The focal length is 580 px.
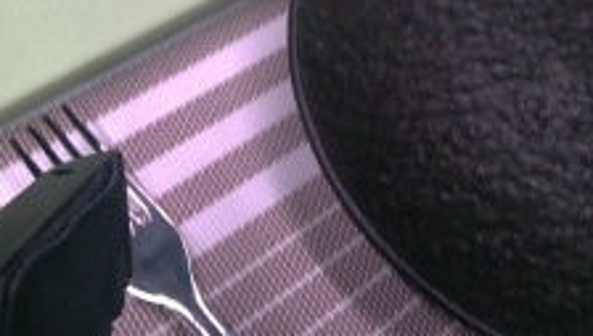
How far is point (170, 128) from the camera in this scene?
0.623 ft

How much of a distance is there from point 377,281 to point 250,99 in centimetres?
7.4

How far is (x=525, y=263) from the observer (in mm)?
172

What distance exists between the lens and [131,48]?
194mm

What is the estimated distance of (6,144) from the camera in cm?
18.1

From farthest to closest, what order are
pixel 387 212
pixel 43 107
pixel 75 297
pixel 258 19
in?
pixel 258 19, pixel 43 107, pixel 387 212, pixel 75 297

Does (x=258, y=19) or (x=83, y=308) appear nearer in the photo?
(x=83, y=308)

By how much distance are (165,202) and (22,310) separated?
0.12 m

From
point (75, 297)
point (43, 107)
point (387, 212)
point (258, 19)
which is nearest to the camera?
point (75, 297)

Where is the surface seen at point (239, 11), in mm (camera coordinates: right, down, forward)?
(-21, -57, 208)

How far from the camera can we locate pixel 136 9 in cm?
20.1

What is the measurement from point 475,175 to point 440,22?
0.06 meters

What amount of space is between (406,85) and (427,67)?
0.040ft

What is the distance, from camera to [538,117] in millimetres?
196

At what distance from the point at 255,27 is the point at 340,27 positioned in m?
0.03

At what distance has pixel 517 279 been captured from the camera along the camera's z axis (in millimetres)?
168

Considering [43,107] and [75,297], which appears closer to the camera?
[75,297]

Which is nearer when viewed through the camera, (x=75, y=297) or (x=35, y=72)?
(x=75, y=297)

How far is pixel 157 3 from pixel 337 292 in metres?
0.12

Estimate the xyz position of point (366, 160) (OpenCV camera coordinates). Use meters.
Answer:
(0.021, -0.003, 0.174)

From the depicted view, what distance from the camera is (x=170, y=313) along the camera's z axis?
0.560 ft

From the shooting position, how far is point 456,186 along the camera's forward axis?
181 mm

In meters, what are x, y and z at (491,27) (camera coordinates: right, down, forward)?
(0.071, -0.051, 0.206)
